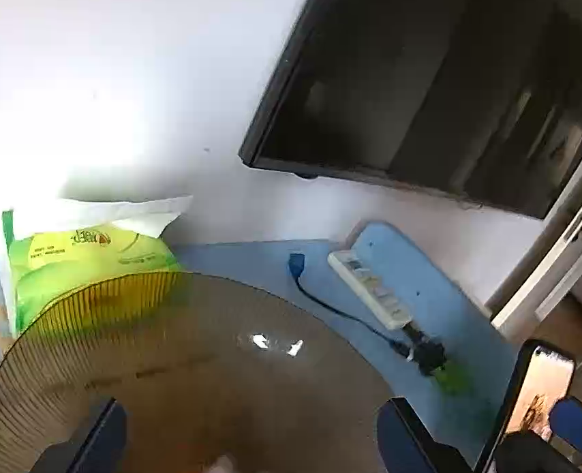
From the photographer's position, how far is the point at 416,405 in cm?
41.1

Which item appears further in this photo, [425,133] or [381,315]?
[381,315]

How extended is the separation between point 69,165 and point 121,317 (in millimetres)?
135

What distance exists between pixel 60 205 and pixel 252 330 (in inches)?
6.93

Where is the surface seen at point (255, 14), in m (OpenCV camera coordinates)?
(-0.025, -0.184, 0.312)

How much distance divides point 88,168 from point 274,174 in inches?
7.81

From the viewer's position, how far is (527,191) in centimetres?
70.2

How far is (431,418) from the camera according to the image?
15.94 inches

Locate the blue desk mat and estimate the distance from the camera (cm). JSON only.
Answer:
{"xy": [253, 262], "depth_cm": 48.2}

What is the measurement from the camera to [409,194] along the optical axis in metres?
0.626

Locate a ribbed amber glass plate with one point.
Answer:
[144, 356]

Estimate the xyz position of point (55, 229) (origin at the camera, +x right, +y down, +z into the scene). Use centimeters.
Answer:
(-17.6, -1.0, 28.2)

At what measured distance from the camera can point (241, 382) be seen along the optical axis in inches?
11.61

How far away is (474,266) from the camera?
1.004m

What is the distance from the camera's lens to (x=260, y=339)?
1.020 feet

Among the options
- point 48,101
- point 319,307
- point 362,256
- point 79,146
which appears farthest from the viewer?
point 362,256

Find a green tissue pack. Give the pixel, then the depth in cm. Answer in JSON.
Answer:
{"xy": [90, 254], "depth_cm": 28.0}

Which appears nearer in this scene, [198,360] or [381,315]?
[198,360]

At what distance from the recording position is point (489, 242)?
3.164 feet

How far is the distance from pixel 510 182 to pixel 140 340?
0.603m

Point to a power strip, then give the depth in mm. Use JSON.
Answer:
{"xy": [372, 287], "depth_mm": 539}
